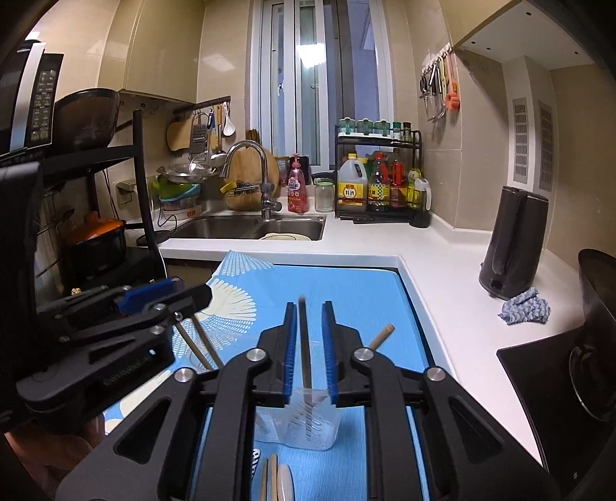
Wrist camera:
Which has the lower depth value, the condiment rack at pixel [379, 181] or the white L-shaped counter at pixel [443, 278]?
white L-shaped counter
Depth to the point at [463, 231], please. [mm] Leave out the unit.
682
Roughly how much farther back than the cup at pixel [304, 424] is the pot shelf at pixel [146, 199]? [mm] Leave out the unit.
441
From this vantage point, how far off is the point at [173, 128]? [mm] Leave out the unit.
1092
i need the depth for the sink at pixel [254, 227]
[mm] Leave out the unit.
1031
